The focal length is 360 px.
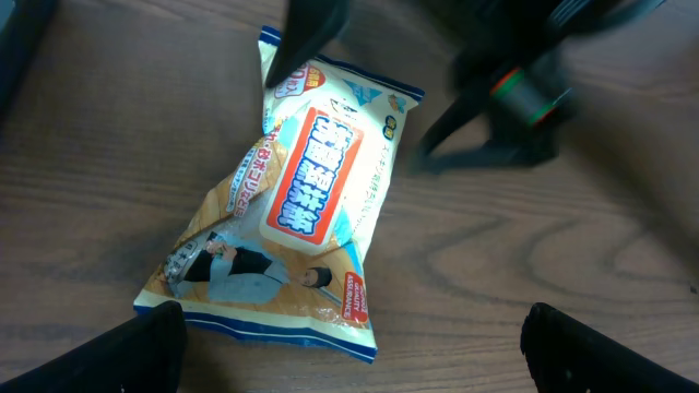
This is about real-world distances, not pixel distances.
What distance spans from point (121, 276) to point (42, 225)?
0.057 m

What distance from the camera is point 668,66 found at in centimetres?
52.9

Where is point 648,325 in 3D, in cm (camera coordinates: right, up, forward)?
(26.1, -11.4, 31.0)

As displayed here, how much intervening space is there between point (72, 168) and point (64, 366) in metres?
0.218

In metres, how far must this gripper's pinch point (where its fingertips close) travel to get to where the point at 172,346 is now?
0.046

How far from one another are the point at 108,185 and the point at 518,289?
0.312 m

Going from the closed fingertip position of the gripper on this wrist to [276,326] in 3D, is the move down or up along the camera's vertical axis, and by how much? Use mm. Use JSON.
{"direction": "down", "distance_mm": 39}

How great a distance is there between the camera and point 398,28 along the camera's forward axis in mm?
386

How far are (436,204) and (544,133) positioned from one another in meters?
0.141

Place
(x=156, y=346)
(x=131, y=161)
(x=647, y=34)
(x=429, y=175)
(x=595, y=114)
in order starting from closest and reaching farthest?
(x=156, y=346) < (x=131, y=161) < (x=429, y=175) < (x=595, y=114) < (x=647, y=34)

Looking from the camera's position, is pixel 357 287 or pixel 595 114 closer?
pixel 357 287

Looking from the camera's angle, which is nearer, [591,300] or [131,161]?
[131,161]

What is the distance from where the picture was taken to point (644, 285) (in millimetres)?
329

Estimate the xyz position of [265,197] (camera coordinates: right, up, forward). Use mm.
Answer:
(-52, 0, 214)

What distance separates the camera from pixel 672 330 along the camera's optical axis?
0.315m

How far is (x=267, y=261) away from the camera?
0.690 ft

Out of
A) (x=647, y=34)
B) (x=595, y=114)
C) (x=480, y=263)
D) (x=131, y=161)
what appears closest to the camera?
(x=131, y=161)

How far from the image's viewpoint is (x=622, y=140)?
41.6 cm

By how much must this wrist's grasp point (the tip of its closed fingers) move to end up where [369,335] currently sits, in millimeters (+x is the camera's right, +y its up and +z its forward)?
(11, -46, 108)

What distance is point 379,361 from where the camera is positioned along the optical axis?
233 millimetres

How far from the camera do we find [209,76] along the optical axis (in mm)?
289

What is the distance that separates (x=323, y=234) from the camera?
0.229m

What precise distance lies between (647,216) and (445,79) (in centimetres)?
25.9

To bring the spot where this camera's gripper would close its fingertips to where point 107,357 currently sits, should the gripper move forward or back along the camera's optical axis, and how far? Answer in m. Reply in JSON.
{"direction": "back", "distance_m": 0.027}

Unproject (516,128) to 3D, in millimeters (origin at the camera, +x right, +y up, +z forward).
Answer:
(77, 32, 167)

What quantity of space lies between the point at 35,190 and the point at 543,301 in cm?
37.2
